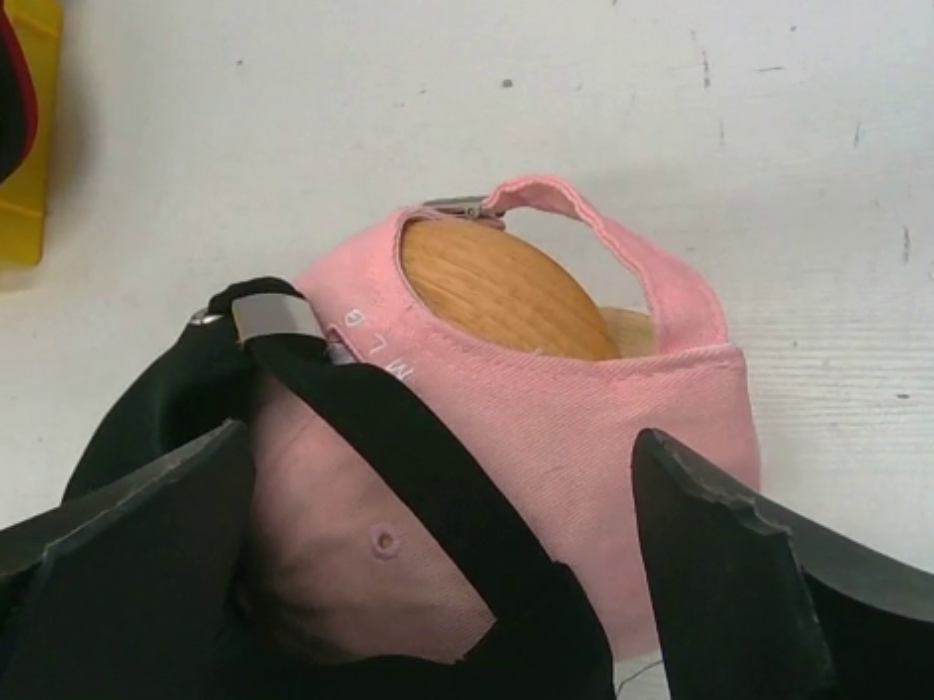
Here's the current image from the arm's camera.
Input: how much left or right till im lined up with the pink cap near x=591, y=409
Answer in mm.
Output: right 35
